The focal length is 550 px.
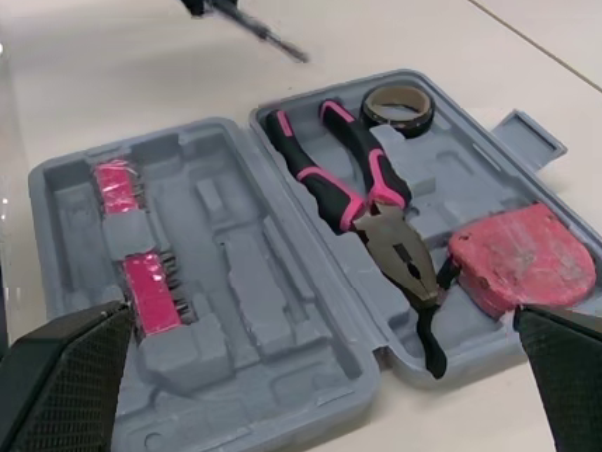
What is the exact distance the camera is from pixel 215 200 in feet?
0.958

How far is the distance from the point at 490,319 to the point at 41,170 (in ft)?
0.790

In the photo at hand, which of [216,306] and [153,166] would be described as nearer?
[216,306]

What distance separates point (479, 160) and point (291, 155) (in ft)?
0.339

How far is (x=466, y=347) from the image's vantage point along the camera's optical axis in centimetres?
22.3

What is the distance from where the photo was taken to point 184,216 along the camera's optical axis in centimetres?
28.6

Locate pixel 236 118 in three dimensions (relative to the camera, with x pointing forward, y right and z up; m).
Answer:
(0.363, -0.042, 0.069)

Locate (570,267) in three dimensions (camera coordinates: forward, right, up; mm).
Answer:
(240, 117, -18)

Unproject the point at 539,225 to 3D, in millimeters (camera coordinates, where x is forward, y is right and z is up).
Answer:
(258, 111, 0)

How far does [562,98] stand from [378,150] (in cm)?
14.7

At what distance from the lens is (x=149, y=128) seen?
0.360 metres

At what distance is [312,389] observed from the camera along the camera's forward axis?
21.5cm

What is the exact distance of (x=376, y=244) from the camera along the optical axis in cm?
25.9

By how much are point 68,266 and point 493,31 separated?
0.353 meters

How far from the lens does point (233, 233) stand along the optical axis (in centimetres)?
27.4

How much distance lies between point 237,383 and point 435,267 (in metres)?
0.108

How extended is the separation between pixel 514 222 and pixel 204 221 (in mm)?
151

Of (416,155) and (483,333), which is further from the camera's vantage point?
(416,155)

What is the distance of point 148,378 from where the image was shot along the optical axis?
21.6 cm

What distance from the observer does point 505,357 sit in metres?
0.230

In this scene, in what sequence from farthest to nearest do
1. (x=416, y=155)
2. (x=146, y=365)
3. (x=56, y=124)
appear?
(x=56, y=124), (x=416, y=155), (x=146, y=365)

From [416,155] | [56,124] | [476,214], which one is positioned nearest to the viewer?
[476,214]

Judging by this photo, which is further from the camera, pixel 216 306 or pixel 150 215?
pixel 150 215
